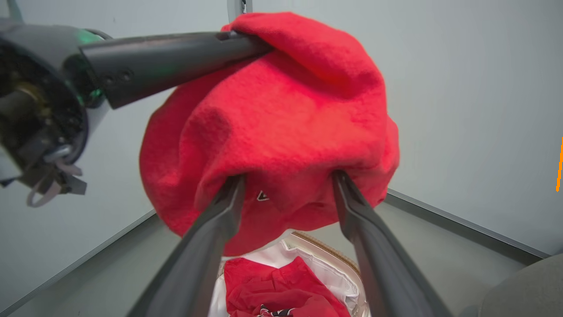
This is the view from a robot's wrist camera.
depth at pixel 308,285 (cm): 43.6
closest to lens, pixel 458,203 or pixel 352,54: pixel 352,54
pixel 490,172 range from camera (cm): 47.8
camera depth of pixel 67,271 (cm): 45.8
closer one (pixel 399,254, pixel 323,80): pixel 399,254
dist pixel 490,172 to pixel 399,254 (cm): 60.7
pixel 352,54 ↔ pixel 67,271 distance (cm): 69.9
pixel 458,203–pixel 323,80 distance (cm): 64.8
